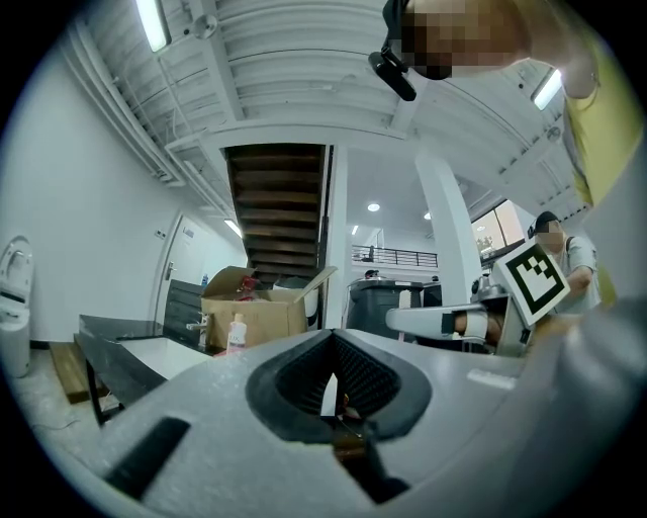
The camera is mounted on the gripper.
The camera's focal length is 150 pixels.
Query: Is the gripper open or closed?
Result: Can't tell from this view
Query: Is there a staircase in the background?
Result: Yes, there is a staircase in the background.
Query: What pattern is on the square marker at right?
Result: Black and white blocky pattern
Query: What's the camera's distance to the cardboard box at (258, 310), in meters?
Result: ~0.6 m
